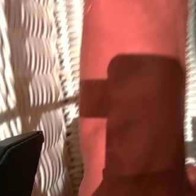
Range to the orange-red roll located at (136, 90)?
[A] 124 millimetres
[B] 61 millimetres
A

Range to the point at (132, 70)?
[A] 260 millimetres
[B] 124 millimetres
B

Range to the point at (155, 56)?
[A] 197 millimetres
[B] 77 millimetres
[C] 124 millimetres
C

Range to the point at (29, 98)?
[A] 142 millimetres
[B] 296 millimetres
A

